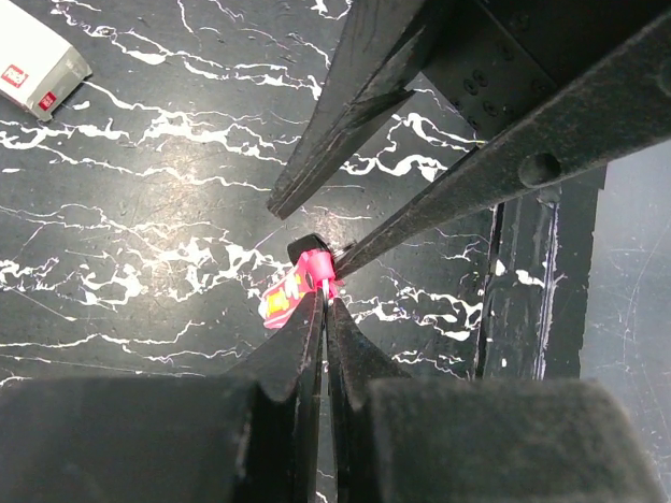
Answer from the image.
**Which one's further back, the surface at [45, 329] or the surface at [399, 215]?
1. the surface at [399, 215]
2. the surface at [45, 329]**
2. the surface at [45, 329]

**depth of the surface at [143, 434]
1. 4.4 cm
2. 3.1 cm
3. 8.9 cm
4. 6.2 cm**
2. 3.1 cm

**How much deeper does the surface at [661, 354] sit in the image than the surface at [336, 330]?
1. 37.2 cm
2. 21.2 cm**
1. 37.2 cm

**Which is farther away in this picture, the surface at [247, 185] or the surface at [531, 83]?
1. the surface at [531, 83]
2. the surface at [247, 185]**
2. the surface at [247, 185]

**The surface at [45, 329] from the surface at [531, 83], distance?
1. 18.0 cm
2. 33.8 cm**
2. 33.8 cm

